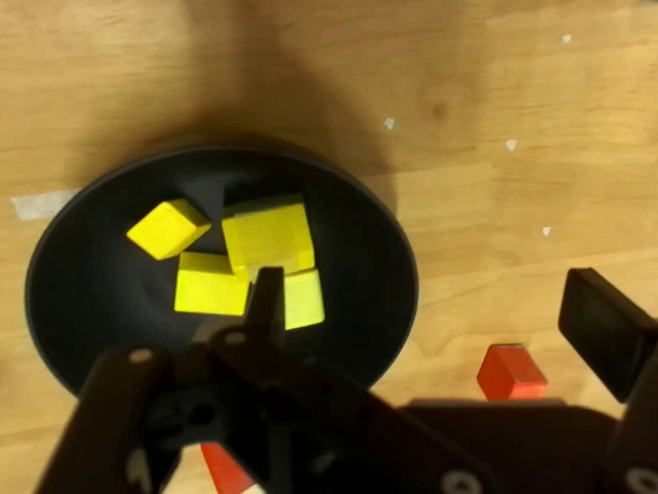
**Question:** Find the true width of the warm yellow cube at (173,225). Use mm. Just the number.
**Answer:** 31

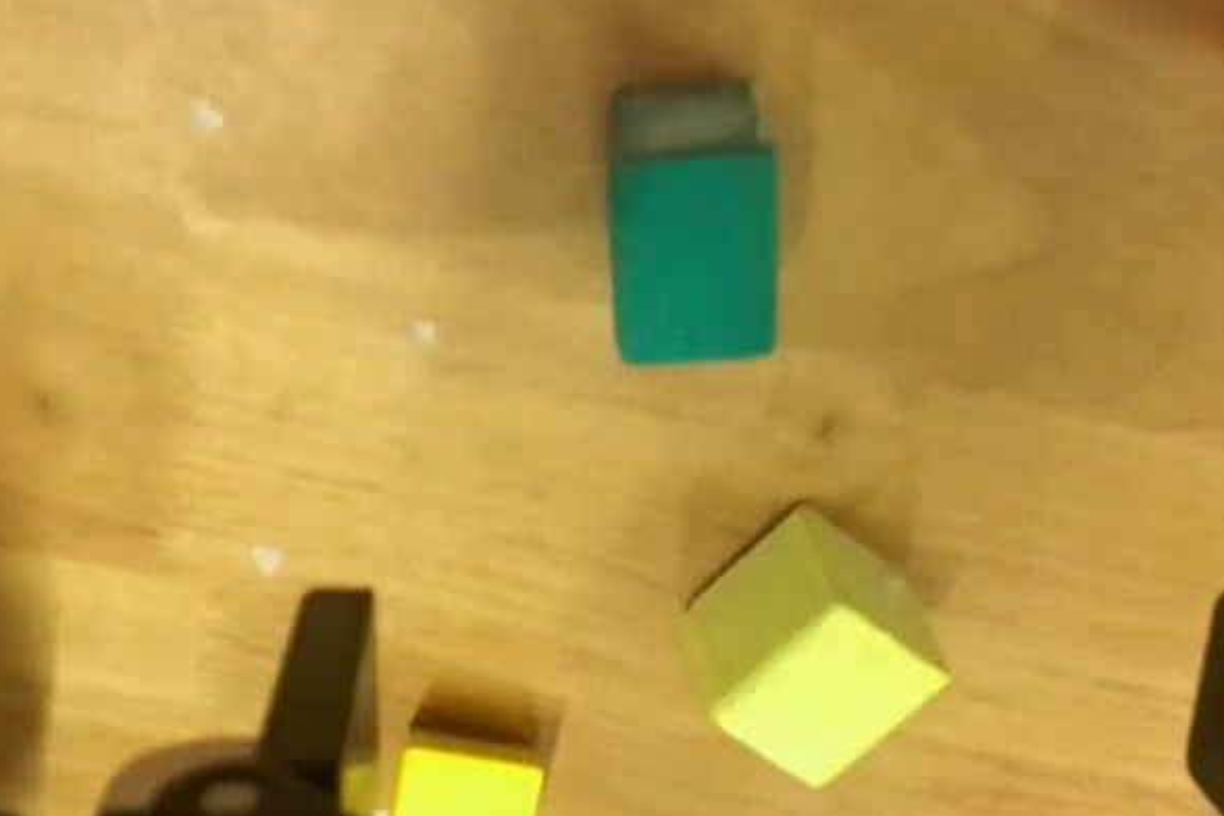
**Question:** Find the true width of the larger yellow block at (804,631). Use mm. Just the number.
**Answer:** 45

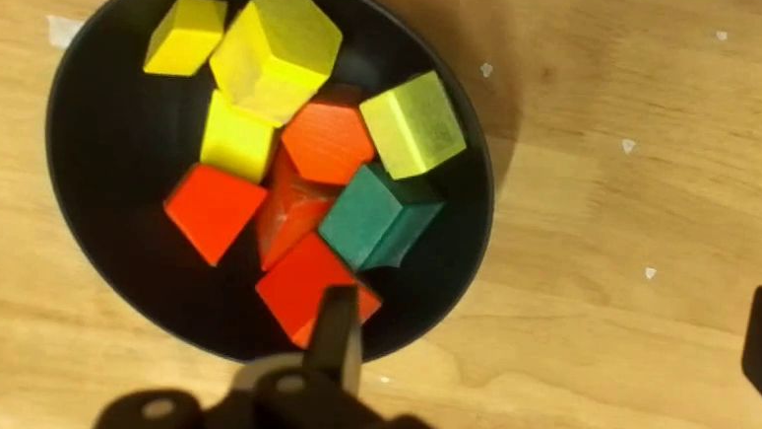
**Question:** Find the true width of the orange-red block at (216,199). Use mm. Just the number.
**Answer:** 32

